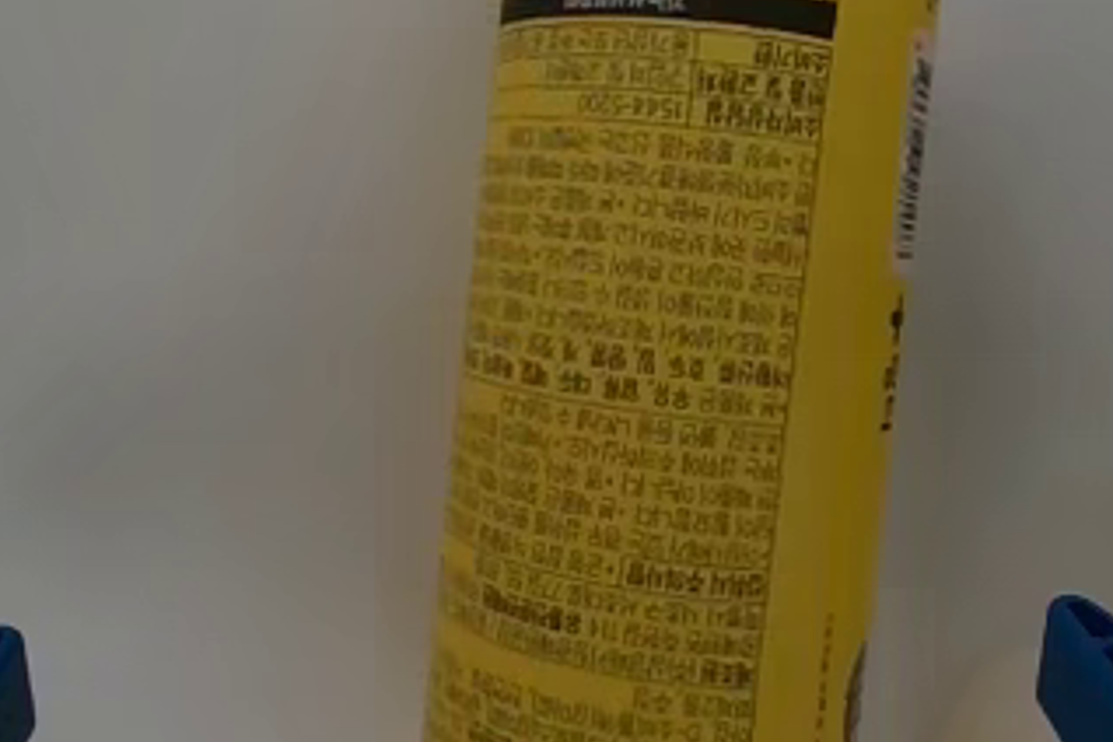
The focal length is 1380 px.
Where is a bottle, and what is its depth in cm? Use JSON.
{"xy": [708, 117], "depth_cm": 17.3}
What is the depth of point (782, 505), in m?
0.176
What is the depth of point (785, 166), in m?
0.174
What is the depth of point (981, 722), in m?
0.235
